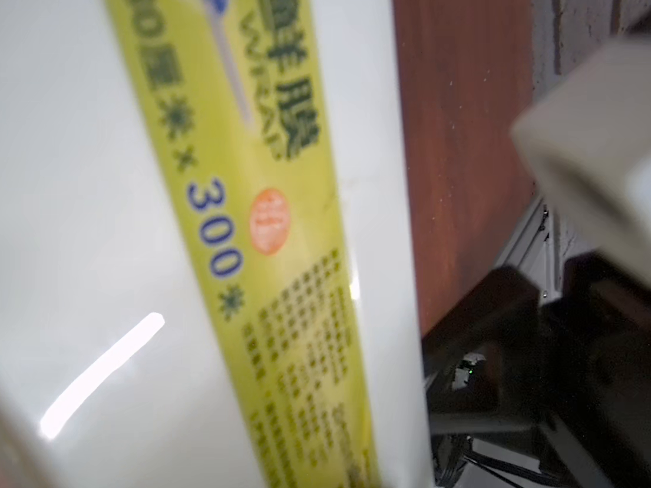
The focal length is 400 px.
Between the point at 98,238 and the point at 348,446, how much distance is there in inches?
2.62

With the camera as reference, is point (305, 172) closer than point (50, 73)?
No

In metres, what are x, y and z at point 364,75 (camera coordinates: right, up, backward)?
(0.005, 0.025, -0.069)

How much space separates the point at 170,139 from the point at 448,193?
26.1 cm

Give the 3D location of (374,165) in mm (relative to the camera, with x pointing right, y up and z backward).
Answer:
(8, 12, -75)

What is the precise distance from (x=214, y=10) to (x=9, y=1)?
0.073 feet

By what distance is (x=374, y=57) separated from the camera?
71 millimetres

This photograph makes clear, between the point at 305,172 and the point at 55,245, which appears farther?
the point at 305,172

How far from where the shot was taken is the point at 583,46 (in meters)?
0.485

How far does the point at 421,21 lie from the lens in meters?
0.236

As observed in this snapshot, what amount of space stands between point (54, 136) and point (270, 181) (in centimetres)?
2.8

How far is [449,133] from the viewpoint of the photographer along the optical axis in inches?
10.98

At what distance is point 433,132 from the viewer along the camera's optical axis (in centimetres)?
26.1

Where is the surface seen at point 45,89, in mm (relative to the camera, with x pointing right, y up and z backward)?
(-29, 15, -38)

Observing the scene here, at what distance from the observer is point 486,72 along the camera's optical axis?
0.315 m

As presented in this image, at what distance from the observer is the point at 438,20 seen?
250 mm

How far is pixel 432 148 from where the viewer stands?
262mm

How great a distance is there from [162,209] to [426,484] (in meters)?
0.104

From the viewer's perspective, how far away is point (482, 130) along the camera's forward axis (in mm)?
321

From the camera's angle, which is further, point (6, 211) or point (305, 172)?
point (305, 172)
